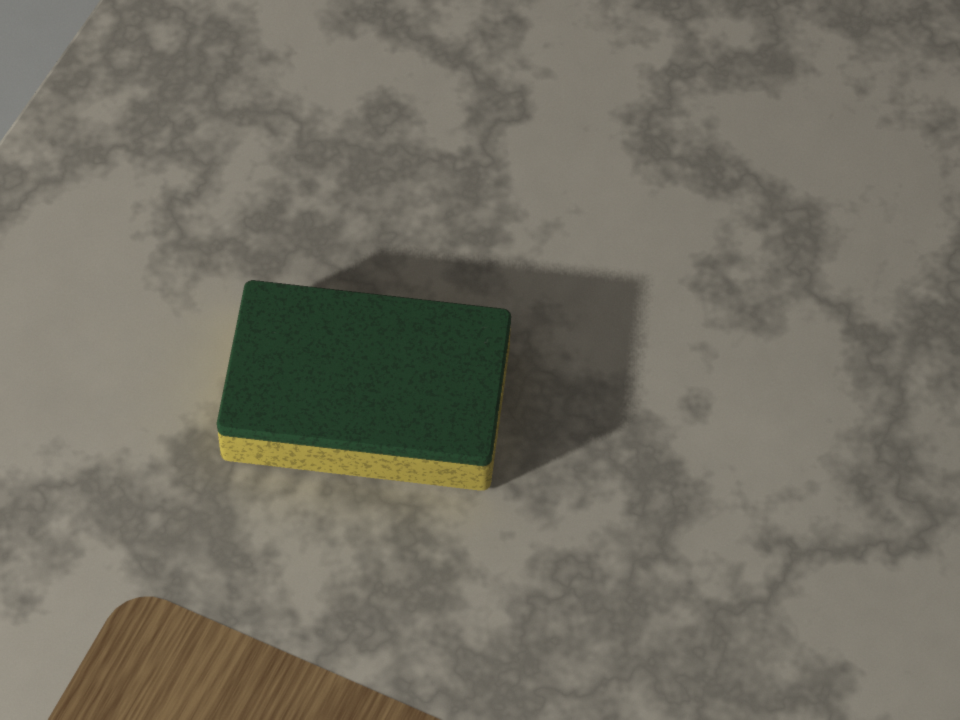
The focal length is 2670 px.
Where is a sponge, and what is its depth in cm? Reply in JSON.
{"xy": [365, 385], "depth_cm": 96.2}
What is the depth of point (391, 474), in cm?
96.5
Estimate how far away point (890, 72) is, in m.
1.07
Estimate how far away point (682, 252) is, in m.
1.02
